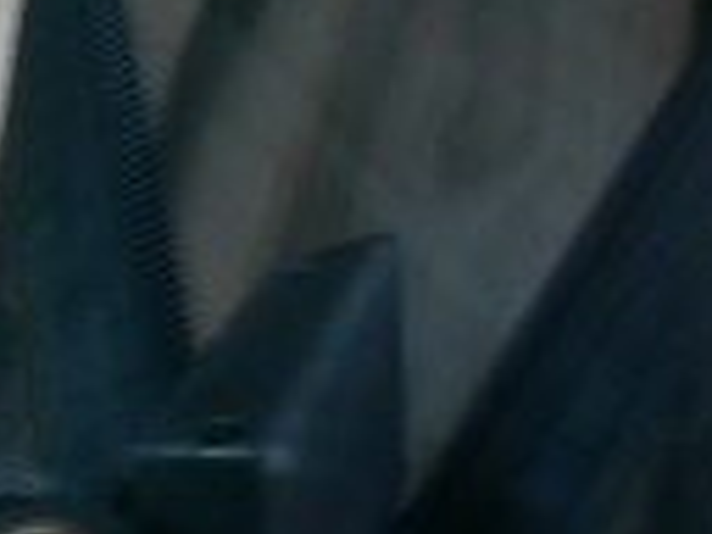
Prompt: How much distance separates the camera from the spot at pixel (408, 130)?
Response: Approximately 19.2 cm.

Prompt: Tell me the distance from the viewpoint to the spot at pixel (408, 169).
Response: Approximately 18.9 cm.

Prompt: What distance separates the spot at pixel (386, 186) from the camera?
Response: Approximately 18.8 cm.

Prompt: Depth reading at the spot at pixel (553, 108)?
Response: Approximately 19.2 cm.

